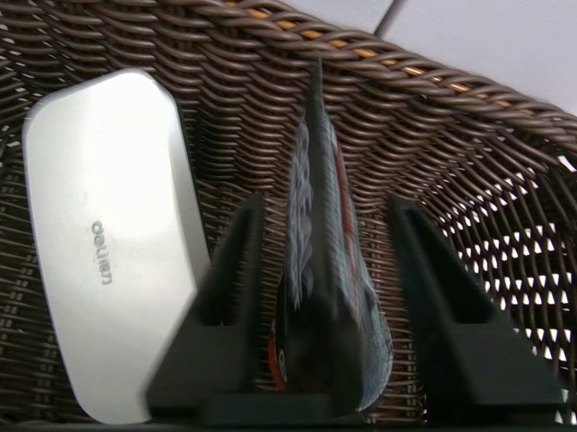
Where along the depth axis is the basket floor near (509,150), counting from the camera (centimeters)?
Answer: 17.2 cm
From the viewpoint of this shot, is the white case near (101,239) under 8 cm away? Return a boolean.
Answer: False
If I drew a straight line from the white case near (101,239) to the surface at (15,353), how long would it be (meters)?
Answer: 0.078 m
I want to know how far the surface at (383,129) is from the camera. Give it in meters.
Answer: 0.174 m
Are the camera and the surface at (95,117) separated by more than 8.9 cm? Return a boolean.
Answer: True
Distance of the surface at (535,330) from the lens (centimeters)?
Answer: 16.8 cm
